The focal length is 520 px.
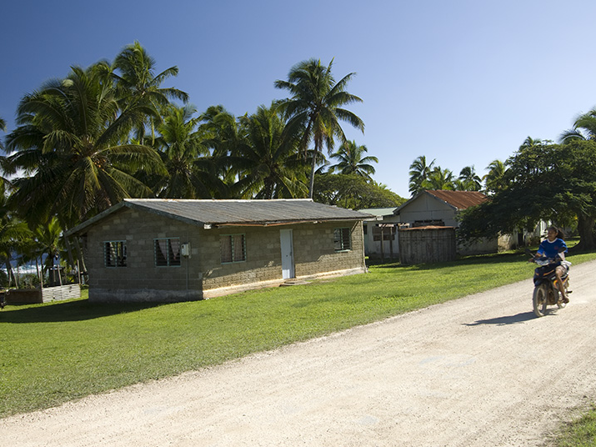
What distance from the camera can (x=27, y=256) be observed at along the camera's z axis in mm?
34563

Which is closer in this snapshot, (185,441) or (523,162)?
(185,441)

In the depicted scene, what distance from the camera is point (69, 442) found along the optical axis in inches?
187

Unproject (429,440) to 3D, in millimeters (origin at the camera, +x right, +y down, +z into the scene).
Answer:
(1121, 1848, 4446)

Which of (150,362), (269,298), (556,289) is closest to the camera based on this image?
(150,362)

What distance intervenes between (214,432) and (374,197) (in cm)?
4243

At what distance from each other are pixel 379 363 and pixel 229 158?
28.5m

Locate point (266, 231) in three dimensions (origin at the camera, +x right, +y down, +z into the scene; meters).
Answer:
(-1.18, 0.29, 19.36)

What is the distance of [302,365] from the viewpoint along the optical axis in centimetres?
705

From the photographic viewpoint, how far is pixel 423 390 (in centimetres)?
571

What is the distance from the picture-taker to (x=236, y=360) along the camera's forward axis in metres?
7.58

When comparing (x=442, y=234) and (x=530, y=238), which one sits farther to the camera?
(x=530, y=238)

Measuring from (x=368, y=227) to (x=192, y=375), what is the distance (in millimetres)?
27837

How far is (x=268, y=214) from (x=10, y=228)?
1732cm

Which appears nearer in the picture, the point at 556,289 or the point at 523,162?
the point at 556,289

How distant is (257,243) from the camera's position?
19079 mm

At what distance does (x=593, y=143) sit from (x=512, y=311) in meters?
21.6

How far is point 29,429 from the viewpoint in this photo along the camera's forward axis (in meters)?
5.14

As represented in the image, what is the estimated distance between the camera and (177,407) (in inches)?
219

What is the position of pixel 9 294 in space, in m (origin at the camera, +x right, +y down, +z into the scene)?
(-12.93, 3.19, 23.21)

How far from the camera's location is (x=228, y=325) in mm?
11048

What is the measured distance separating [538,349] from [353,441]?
3.95 metres

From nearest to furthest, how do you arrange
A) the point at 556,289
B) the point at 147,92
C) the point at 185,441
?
the point at 185,441 < the point at 556,289 < the point at 147,92
